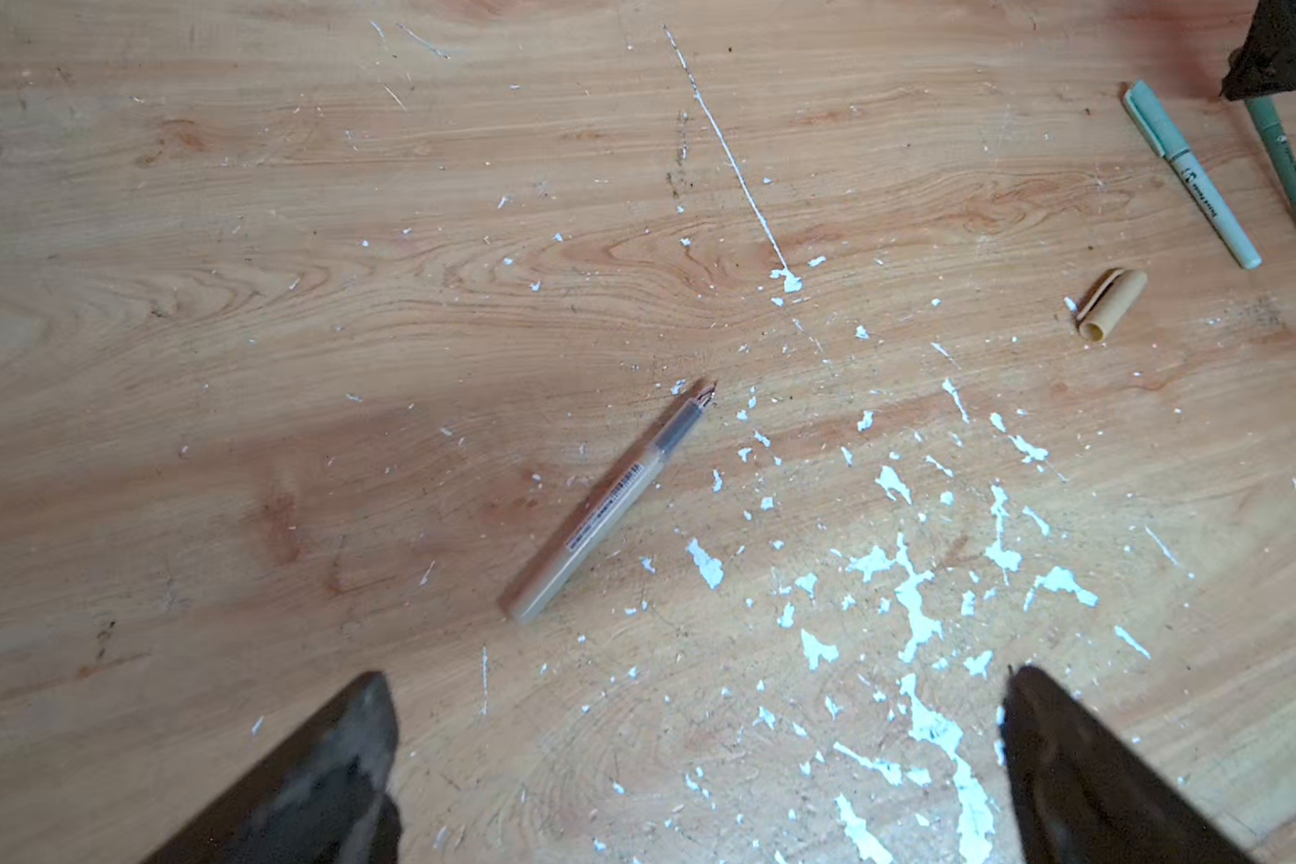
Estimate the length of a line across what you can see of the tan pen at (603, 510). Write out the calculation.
Actual size ≈ 12.2 cm
Edge pixels: (510, 615), (714, 387)
Size in the image = √((714 − 510)² + (615 − 387)²) = 306 px
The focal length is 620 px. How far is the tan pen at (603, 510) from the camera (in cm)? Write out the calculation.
Distance = focal length × actual size / size in the image = 620 × 12.2 / 306 = 24.7 cm
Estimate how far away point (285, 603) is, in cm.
22.9
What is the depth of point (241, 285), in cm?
27.0
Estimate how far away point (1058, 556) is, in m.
0.29
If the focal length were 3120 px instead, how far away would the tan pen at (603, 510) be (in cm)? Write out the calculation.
Distance = focal length × actual size / size in the image = 3120 × 12.2 / 306 = 124.4 cm
